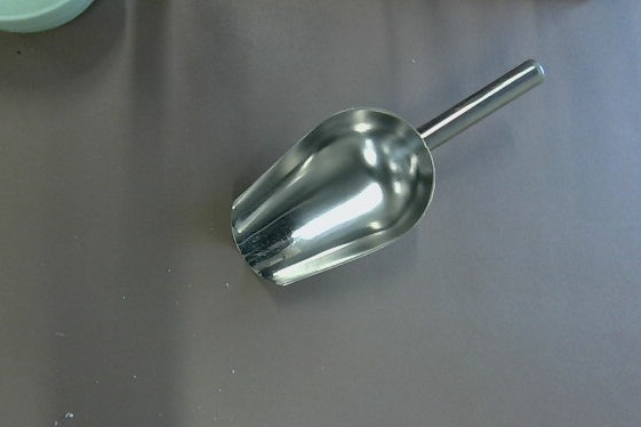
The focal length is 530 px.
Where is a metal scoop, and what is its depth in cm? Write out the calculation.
Pixel: (350, 188)
Edges: (349, 110), (428, 205)
Span in the image = sqrt((428 - 349)^2 + (205 - 110)^2) = 124 px
Physical span: about 8.6 cm
Depth = focal length * physical span / span in the image = 530 * 8.6 / 124 = 36.8 cm
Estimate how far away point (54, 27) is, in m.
0.40
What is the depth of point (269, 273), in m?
0.38
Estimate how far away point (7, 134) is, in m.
0.39
